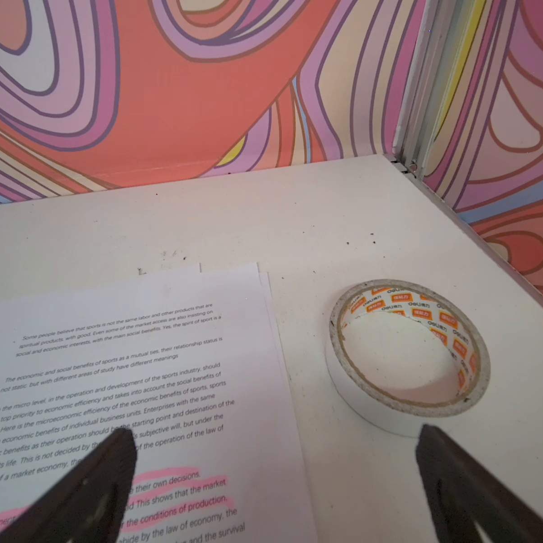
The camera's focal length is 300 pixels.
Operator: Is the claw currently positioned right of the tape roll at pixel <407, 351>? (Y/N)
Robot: N
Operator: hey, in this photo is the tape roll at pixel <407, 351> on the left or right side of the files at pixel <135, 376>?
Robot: right
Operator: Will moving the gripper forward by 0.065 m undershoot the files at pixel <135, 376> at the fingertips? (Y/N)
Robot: Y
